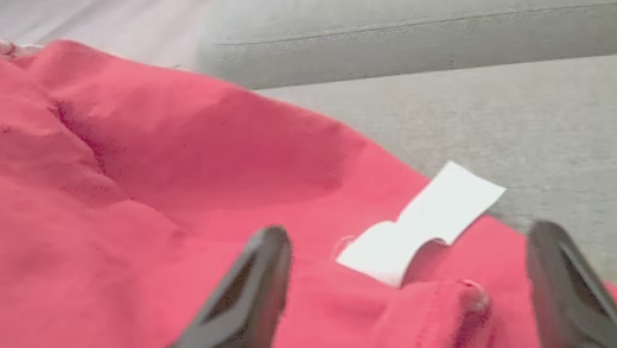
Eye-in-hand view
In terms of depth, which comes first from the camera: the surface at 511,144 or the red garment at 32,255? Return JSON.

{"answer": "red garment at 32,255"}

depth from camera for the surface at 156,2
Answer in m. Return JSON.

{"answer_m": 2.023}

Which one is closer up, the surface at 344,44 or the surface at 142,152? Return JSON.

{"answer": "surface at 142,152"}

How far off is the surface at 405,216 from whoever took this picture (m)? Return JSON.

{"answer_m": 0.206}

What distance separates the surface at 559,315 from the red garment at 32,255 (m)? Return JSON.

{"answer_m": 0.165}

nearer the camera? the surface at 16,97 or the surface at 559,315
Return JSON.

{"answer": "surface at 559,315"}

